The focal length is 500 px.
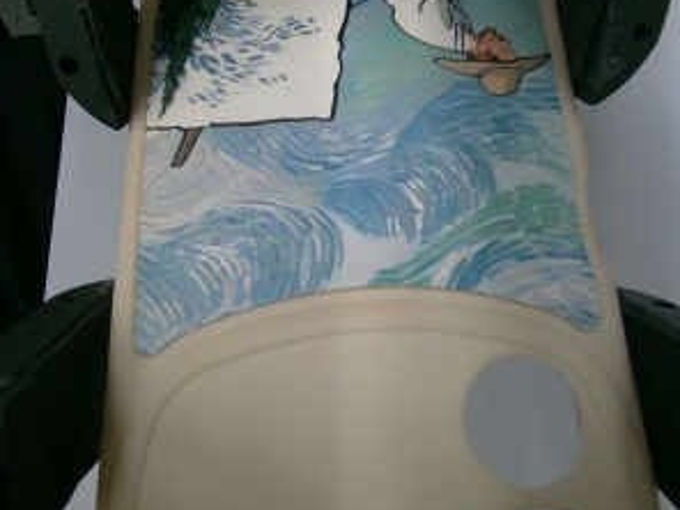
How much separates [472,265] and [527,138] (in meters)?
0.022

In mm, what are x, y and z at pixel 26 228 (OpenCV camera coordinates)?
(-178, -15, 270)

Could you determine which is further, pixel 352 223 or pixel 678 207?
pixel 678 207

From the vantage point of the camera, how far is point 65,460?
0.204 ft

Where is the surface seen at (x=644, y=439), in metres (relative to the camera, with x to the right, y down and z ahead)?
(0.041, 0.025, 0.071)

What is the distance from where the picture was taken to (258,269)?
0.067 m

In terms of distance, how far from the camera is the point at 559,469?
6.3 cm

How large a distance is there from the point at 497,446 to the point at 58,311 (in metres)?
0.064

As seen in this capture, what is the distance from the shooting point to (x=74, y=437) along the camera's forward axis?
64 millimetres

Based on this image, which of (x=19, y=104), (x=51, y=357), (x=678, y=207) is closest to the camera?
(x=51, y=357)

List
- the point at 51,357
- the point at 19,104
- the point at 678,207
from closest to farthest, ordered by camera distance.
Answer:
the point at 51,357 < the point at 678,207 < the point at 19,104

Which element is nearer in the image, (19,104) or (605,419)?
(605,419)

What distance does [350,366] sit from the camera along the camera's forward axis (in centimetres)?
6.4

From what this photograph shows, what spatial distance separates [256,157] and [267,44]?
2.0cm

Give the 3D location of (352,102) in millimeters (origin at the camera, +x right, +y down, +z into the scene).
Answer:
(2, -23, 76)

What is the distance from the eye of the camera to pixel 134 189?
7.3 cm

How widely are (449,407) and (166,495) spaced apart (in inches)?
1.44

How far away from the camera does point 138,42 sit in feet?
0.277

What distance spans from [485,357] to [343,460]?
0.022m

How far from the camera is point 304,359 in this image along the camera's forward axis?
2.51 inches

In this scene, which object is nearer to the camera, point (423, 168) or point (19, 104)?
point (423, 168)

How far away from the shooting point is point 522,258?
0.070 metres
